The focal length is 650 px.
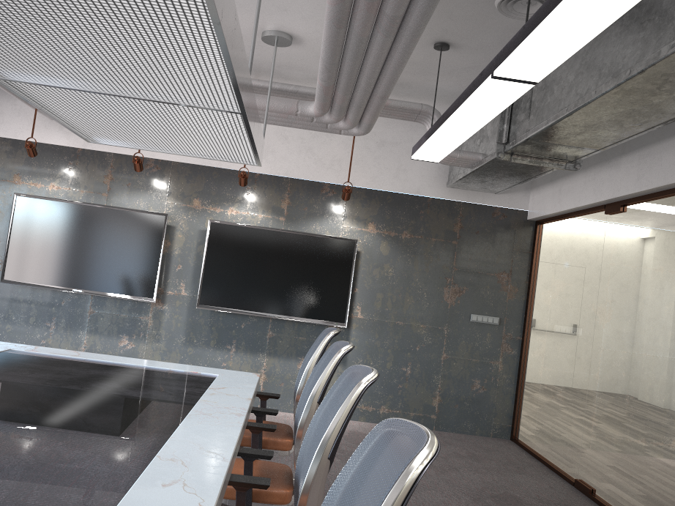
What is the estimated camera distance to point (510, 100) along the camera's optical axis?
319cm

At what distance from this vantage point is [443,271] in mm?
7196

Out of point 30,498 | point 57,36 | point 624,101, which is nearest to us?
point 30,498

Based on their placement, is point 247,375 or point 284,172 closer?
point 247,375

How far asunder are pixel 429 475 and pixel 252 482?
10.3 feet

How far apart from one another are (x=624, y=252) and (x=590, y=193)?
2.34 feet

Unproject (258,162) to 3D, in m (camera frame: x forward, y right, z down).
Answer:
(4.96, -0.61, -0.69)

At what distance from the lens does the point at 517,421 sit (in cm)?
711

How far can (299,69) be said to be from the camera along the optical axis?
593 centimetres

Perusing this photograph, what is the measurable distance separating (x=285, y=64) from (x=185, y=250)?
2.35 m

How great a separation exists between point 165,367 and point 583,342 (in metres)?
3.64

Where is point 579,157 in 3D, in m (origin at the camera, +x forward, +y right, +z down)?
(5.09, 1.89, -0.75)

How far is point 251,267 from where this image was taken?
693cm

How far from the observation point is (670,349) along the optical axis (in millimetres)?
4483

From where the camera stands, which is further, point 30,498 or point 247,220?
point 247,220

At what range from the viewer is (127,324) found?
22.8 feet

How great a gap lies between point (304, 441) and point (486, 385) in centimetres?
504

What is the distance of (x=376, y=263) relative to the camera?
23.5ft

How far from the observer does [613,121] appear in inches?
160

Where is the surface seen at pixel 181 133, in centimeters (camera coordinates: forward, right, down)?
(435, -105, -80)

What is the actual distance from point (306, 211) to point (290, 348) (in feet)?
4.93

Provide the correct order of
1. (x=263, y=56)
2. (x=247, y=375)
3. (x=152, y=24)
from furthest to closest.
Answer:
(x=263, y=56)
(x=247, y=375)
(x=152, y=24)

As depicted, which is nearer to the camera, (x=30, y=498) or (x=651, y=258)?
(x=30, y=498)
